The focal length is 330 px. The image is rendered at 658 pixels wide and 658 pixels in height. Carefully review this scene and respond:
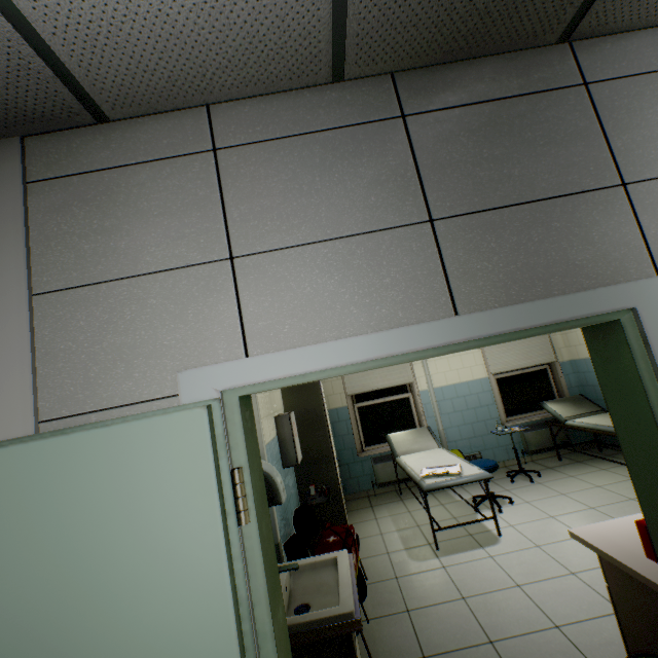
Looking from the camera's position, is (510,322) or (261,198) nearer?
(510,322)

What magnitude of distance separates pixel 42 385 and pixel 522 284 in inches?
73.2

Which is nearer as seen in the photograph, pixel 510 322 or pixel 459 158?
pixel 510 322

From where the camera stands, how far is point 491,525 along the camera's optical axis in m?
3.99

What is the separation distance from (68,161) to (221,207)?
0.68m

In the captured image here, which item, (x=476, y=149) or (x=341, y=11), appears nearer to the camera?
(x=341, y=11)

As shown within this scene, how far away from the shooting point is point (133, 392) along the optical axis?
1217 millimetres

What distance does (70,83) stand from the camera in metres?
1.22

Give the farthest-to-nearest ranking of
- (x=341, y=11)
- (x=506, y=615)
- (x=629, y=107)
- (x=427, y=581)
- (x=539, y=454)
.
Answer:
(x=539, y=454) → (x=427, y=581) → (x=506, y=615) → (x=629, y=107) → (x=341, y=11)

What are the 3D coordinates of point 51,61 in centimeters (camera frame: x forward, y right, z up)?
(113, -95, 92)

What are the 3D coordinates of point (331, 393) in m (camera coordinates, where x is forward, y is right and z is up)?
(6.13, 0.05, -1.20)

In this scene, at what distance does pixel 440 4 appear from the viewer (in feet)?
3.91

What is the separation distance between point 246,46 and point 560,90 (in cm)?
133

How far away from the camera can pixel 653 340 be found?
121cm

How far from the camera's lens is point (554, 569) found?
9.89 feet

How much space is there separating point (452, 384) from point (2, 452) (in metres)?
6.15

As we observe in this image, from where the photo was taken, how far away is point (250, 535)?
44.4 inches

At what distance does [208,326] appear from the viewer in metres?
1.26

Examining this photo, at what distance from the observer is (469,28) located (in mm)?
1300

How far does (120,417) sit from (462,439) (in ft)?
19.8

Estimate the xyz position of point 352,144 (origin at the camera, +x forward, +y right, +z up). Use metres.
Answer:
(1.39, 0.10, 0.78)

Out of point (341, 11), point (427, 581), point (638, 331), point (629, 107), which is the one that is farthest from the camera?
point (427, 581)

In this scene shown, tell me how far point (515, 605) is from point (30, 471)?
11.4ft
